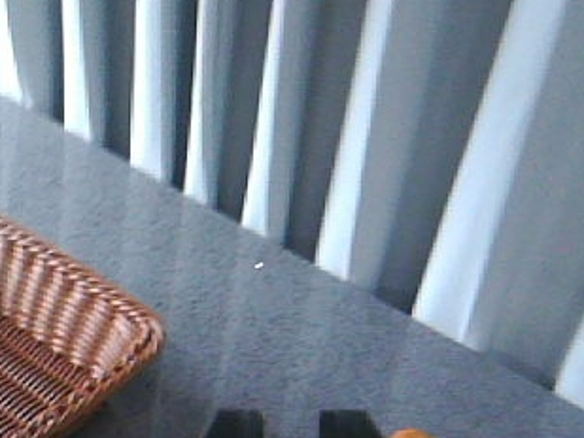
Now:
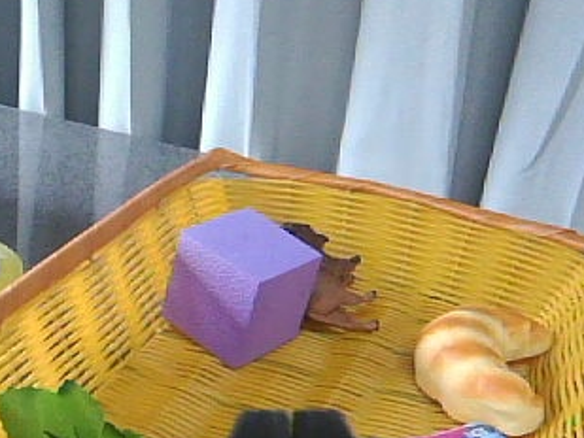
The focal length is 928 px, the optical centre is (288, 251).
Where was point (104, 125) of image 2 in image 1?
[319, 263]
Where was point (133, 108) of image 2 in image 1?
[353, 254]
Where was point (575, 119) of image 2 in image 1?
out of view
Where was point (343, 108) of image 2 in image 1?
[577, 318]
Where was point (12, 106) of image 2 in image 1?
[232, 219]
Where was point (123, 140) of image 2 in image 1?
[333, 294]
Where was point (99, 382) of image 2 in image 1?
out of view
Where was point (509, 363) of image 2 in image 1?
out of view
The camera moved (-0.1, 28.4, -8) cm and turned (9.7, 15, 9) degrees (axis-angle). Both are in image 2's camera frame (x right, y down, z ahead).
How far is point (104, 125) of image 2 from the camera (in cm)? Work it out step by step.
In image 1: (319, 263)
Lens distortion: small
Corrected for the turn = (319, 263) rotated by (-9.7, -15, -9) degrees = (86, 439)
Parallax in y = 439 − 125 = 314 px
Pixels from centre = 439 − 251 = 188 px
Depth = (focal length × move down − pixels from centre × move ahead) ÷ parallax = (928 × 28.4 − 188 × (-8)) ÷ 314 = (26355.2 − (-1504)) ÷ 314 = 27859.2 ÷ 314 = 88.7 cm
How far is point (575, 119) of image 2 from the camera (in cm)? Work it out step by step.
In image 1: out of view, so can't triangulate
Estimated depth ≈ 74.7 cm
